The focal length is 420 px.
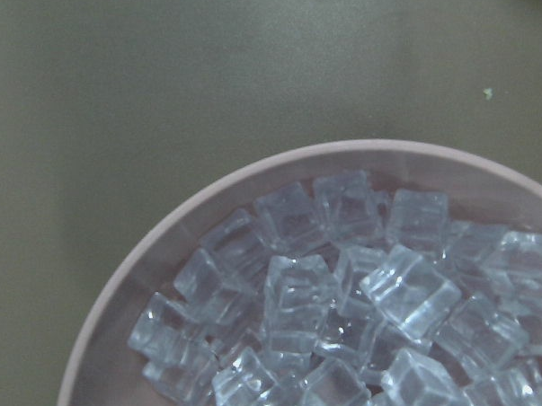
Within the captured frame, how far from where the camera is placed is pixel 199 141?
0.231m

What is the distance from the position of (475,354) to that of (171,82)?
7.82 inches

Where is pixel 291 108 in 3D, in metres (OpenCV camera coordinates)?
(0.012, -0.053, 0.232)

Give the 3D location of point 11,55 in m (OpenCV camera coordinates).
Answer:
(-0.148, -0.084, 0.234)

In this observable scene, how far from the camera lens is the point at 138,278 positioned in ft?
0.467

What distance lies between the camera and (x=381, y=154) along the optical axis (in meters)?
0.134

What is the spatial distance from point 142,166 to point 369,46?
14.4 centimetres

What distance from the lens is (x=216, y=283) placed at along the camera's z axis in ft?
0.552

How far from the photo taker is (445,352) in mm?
167

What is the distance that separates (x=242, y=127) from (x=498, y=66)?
0.148 metres

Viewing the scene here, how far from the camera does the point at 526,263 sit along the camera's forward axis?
149mm

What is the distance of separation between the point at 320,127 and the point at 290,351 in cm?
12.0

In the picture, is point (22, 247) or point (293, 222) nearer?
point (293, 222)

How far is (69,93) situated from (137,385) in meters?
0.162

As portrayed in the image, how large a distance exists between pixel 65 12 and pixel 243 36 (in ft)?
0.339

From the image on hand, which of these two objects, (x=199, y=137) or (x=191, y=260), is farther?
(x=199, y=137)

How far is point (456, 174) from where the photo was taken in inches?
5.54

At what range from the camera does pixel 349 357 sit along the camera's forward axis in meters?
0.178

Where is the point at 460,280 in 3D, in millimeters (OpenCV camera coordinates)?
(72, 30, 159)

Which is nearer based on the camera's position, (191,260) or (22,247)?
(191,260)

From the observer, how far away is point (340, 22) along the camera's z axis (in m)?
0.235
